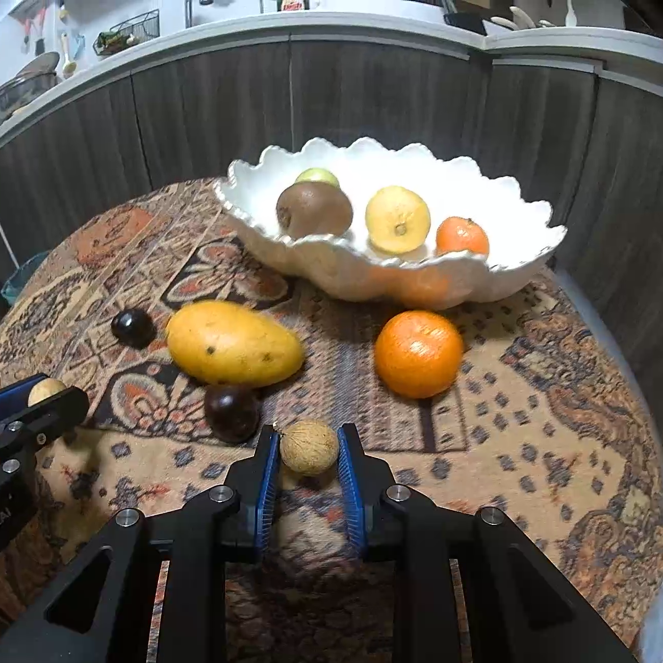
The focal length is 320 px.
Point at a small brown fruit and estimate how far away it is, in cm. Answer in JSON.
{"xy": [309, 447], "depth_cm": 10.4}
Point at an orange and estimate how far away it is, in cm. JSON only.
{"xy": [417, 351], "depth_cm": 13.9}
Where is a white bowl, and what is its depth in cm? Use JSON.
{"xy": [355, 272], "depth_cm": 14.7}
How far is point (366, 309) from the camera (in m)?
0.204
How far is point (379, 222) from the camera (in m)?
0.209
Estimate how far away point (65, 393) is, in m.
0.110
